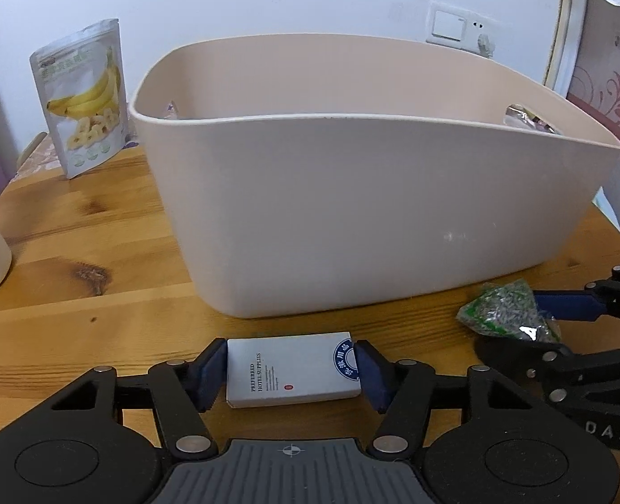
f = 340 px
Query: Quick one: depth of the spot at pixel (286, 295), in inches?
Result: Roughly 6.2 in
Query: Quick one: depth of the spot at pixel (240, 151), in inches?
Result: Roughly 3.7 in
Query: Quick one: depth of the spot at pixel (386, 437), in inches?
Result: Roughly 2.4 in
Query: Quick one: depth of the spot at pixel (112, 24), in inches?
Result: Roughly 10.1 in
